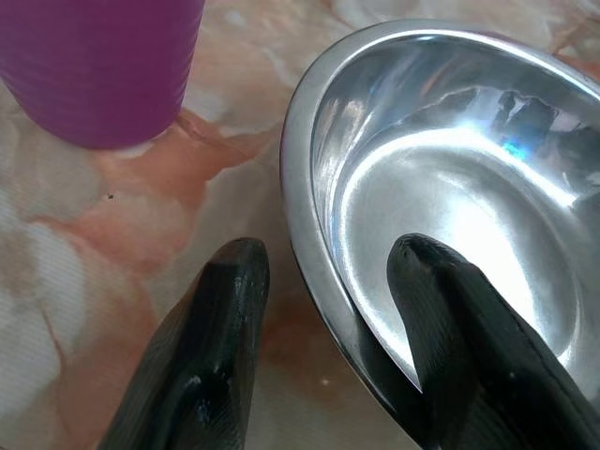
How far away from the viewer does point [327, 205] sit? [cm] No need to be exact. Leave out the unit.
15
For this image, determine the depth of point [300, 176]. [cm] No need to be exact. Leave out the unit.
11
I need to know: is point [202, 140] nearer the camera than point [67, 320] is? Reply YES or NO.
NO
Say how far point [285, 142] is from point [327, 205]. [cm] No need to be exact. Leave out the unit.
4
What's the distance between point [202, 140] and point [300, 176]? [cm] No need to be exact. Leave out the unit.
7
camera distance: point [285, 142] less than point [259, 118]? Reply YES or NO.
YES
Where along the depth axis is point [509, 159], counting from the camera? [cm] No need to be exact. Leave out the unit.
18
